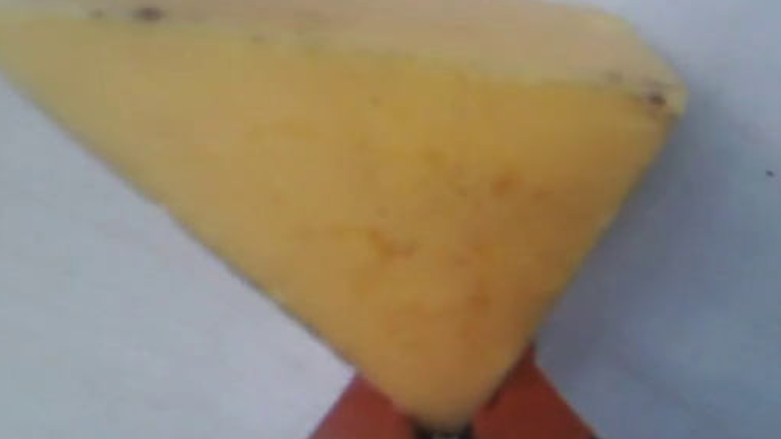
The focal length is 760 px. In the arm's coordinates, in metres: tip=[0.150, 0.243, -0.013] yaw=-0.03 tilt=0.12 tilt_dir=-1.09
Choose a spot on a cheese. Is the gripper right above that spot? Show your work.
Cheese: at (406, 154)
Going straight down, the gripper lands at: (450, 374)
Gap right in the picture ≈ -0.009 m
Gap up in the picture ≈ 0.053 m
Picture right, in the arm's axes = (cos(yaw), sin(yaw)) = (cos(-0.03), sin(-0.03)) = (1.000, -0.030)
Picture up, in the arm's axes = (-sin(yaw), cos(yaw)) = (0.030, 1.000)
Move = gap right × picture right + gap up × picture up = -0.009 × (1.000, -0.030) + 0.053 × (0.030, 1.000) = (-0.007, 0.053) m
Goal = tip + move = (0.150, 0.243) + (-0.007, 0.053) = (0.143, 0.296) m
Length of the move = √((-0.007)² + 0.053²) = 0.053 m
Lined up (within 0.02 m)? 0.053 ≥ 0.02, so no
